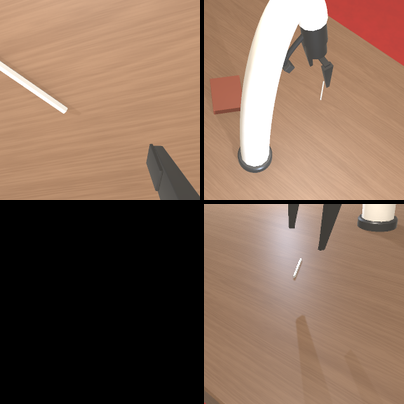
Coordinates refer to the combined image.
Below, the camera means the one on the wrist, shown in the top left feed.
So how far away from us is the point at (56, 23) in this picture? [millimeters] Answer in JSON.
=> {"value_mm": 146}
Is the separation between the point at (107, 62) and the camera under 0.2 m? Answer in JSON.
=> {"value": true}
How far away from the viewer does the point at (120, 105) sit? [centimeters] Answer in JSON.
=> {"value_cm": 17.7}
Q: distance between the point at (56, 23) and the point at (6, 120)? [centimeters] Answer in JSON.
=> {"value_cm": 7.0}
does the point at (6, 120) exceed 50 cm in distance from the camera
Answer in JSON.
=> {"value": false}
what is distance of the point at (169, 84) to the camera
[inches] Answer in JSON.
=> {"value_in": 6.6}
